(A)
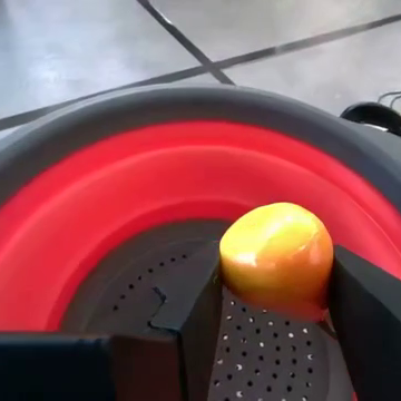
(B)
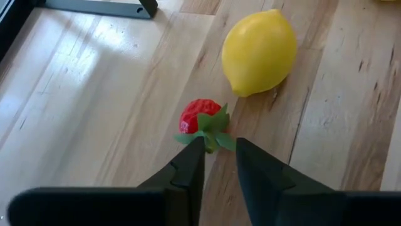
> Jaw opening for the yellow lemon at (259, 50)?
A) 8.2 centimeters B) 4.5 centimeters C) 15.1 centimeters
B)
